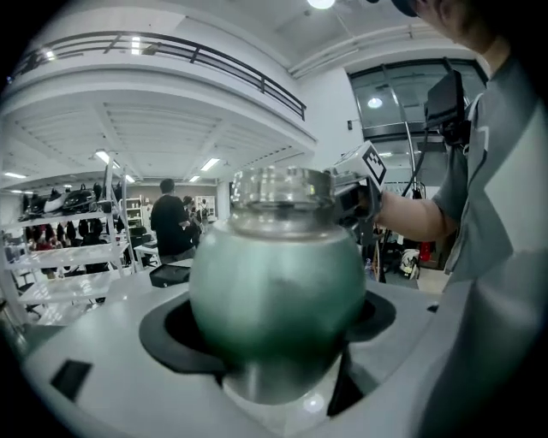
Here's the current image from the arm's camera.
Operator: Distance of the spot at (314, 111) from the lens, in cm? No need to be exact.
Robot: 257
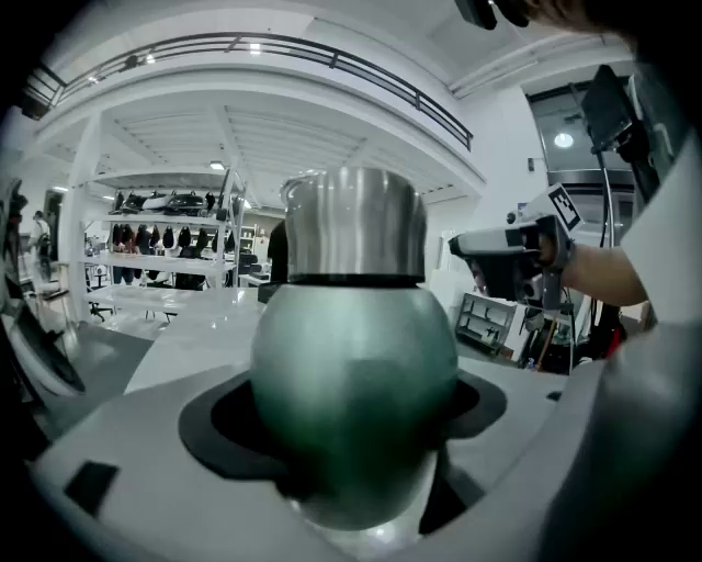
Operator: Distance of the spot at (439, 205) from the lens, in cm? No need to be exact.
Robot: 307
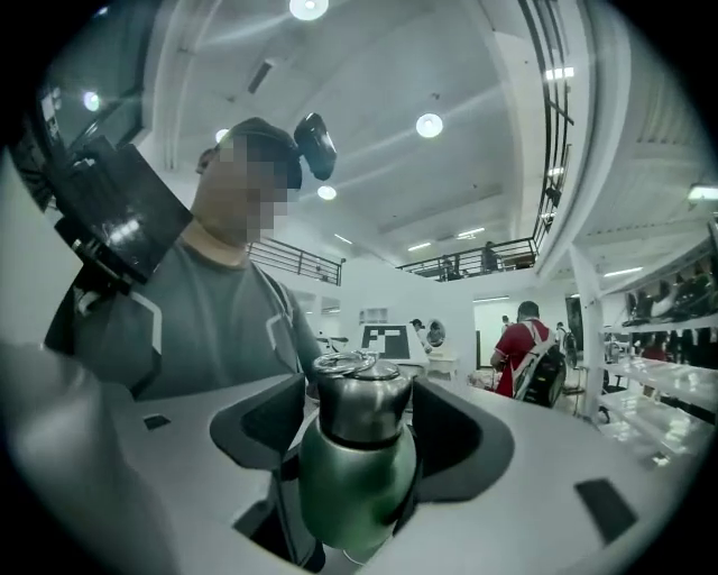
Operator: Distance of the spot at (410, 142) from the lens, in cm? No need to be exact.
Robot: 306
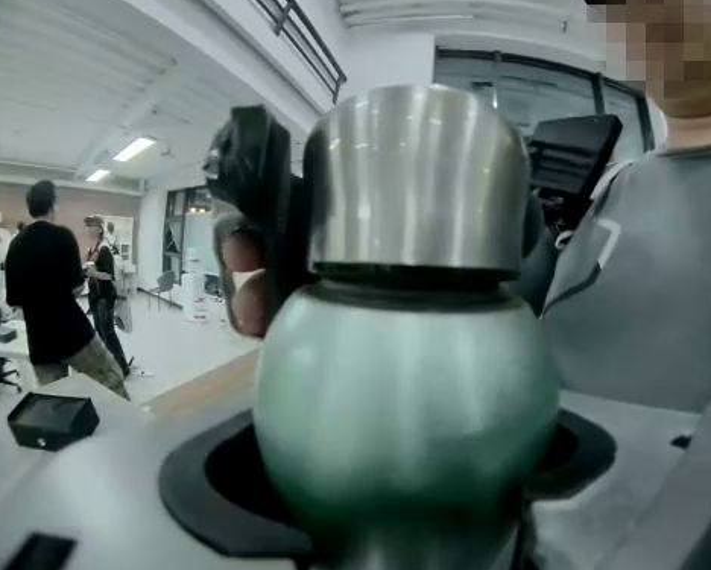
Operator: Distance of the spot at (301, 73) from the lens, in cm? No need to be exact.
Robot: 160
